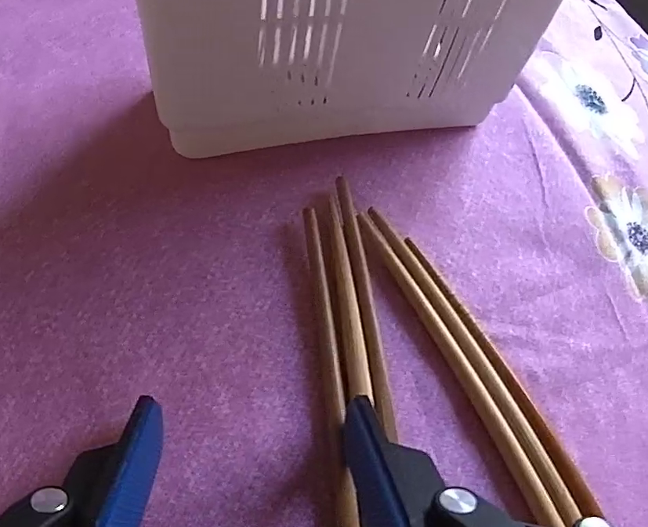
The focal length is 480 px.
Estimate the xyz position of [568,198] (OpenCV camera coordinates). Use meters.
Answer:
(0.105, -0.029, 0.186)

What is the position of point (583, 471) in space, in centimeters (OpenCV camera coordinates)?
(9.1, 6.8, 13.6)

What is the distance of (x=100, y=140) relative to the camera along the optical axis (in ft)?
0.53

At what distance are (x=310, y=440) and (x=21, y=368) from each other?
8.9cm

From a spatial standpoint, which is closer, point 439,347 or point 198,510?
point 198,510

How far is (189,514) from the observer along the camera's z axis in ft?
0.37

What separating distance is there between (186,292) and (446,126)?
4.83 inches

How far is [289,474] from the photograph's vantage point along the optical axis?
12.3 centimetres

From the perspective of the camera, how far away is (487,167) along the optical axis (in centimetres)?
18.6

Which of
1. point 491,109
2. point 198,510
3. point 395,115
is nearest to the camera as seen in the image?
point 198,510

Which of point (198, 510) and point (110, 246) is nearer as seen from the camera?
point (198, 510)

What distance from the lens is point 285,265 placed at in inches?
5.96

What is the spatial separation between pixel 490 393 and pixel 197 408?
89mm

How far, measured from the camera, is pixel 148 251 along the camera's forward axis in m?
0.15

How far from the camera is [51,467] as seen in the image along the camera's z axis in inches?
4.38

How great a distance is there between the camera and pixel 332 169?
0.562 feet

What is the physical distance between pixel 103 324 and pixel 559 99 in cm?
23.0
